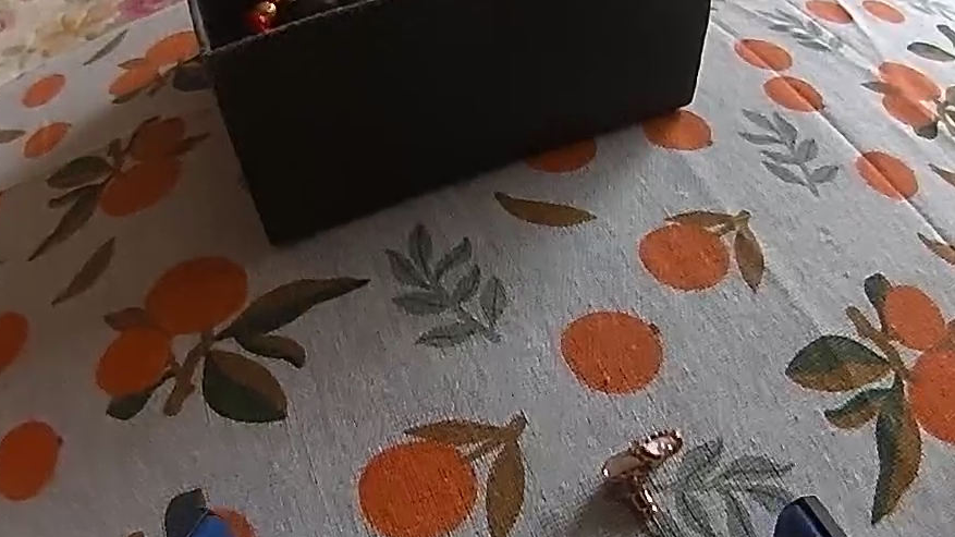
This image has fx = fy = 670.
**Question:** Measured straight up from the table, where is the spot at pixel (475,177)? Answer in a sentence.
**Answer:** Its height is 0.0 cm.

